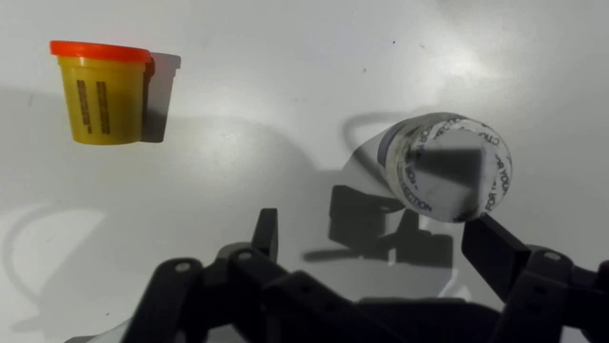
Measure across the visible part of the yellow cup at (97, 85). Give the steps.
True span: about 5.6 cm
Endpoints: (92, 144), (101, 44)
Apparent span = sqrt((101 - 92)^2 + (144 - 44)^2) = 100 px
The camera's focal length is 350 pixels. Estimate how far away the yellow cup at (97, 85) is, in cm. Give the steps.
Distance from the camera = focal length * true span / apparent span = 350 * 5.6 / 100 = 19.6 cm
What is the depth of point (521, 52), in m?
0.20
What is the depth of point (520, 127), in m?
0.21
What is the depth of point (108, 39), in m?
0.23
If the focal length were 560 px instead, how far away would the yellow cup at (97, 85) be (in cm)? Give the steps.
Distance from the camera = focal length * true span / apparent span = 560 * 5.6 / 100 = 31.4 cm
